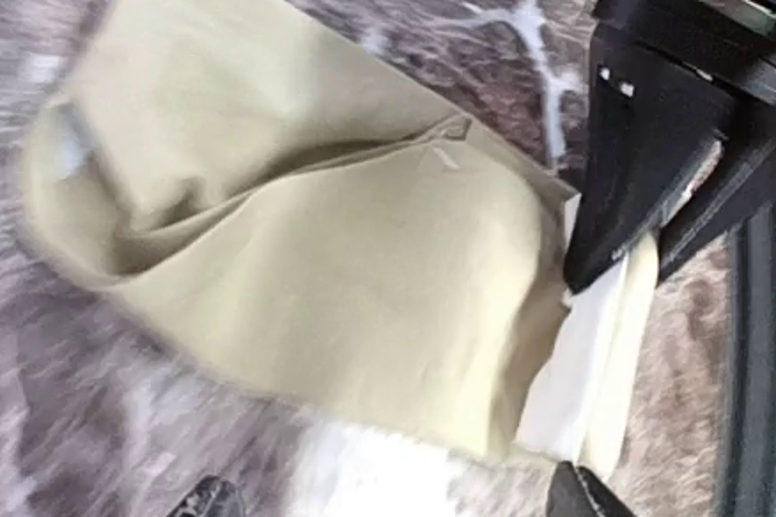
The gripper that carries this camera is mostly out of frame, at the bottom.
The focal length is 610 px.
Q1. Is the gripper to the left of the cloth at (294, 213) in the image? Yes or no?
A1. No

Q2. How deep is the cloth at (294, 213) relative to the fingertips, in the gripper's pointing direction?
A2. Approx. 6.7 cm.

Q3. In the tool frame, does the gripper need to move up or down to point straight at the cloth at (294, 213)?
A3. Up.

